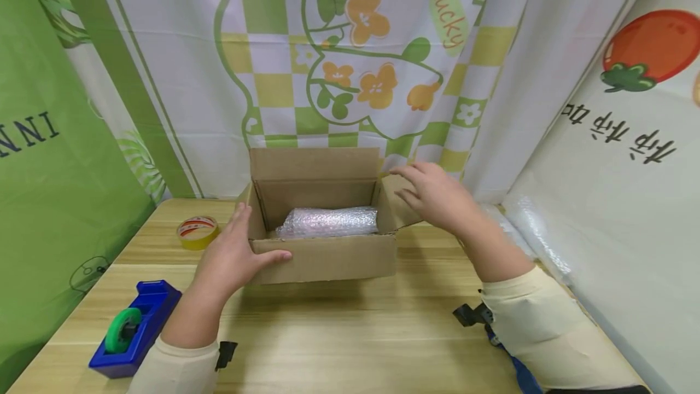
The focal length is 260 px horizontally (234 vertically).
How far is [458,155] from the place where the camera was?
0.67 metres

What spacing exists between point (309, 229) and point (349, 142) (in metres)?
0.26

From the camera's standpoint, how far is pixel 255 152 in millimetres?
510

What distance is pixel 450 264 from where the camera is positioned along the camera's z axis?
62.5cm

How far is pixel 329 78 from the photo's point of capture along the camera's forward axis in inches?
20.76

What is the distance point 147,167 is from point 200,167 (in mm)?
152

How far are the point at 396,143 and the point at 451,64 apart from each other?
0.663 ft

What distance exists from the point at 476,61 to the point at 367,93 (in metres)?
0.23

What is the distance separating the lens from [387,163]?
2.172ft

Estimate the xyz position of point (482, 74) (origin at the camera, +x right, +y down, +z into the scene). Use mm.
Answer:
(283, -280, 546)

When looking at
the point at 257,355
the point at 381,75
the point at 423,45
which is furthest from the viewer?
the point at 381,75

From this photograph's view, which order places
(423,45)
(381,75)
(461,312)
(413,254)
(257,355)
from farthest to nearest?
(413,254), (381,75), (423,45), (257,355), (461,312)

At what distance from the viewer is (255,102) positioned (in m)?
0.55

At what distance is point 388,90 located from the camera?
21.98 inches

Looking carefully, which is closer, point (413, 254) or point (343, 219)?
point (343, 219)

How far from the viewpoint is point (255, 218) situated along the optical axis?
0.57m

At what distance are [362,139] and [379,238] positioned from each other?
304mm

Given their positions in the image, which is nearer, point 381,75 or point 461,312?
point 461,312

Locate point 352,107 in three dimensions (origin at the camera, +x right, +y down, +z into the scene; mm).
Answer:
(14, -216, 574)

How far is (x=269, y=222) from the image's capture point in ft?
2.09

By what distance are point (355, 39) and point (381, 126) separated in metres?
0.20

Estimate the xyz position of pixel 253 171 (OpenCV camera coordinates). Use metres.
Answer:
(-0.183, -0.056, 0.525)

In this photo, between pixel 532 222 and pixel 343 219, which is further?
pixel 532 222
